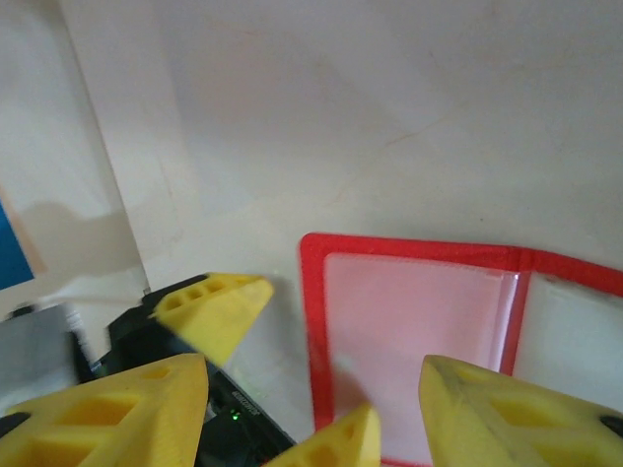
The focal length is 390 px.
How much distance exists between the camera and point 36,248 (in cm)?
50.5

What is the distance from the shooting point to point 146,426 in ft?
0.20

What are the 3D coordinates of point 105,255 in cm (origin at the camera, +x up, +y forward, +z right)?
(-3.3, 56.5, -30.3)

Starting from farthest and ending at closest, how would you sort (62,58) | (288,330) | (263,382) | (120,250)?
(120,250), (62,58), (263,382), (288,330)

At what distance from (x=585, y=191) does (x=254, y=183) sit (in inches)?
6.62

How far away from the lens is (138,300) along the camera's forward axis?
2.005ft

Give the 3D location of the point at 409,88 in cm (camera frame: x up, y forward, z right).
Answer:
(4.8, 12.9, 3.3)

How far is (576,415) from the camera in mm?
64

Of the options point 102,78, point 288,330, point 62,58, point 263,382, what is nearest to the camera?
point 288,330

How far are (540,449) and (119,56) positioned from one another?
1.306 ft

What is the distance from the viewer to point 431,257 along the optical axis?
0.14 m

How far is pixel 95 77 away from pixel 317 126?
381 mm

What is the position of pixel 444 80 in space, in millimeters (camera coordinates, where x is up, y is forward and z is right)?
(47, 119, 41)

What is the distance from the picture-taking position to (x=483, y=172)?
11.9 centimetres

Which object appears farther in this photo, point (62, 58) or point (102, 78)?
point (62, 58)

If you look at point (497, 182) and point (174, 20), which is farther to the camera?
point (174, 20)

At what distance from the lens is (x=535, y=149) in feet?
0.34

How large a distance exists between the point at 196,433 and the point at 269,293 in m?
0.14

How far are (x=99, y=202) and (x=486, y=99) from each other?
55.9 cm

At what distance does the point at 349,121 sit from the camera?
15.5 cm

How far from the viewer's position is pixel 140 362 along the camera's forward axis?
197 mm

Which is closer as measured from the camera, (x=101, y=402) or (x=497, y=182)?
(x=101, y=402)

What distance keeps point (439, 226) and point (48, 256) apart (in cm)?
55.2
